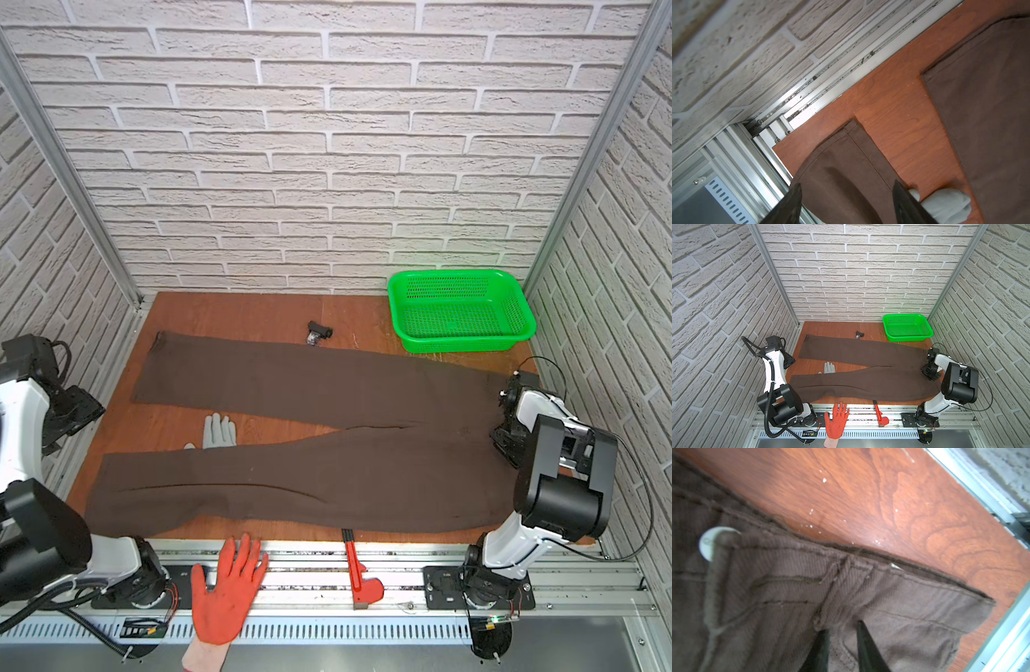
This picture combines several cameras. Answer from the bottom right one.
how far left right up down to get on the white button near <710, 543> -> 2.6 inches to the left and 2.7 inches up in the gripper frame.
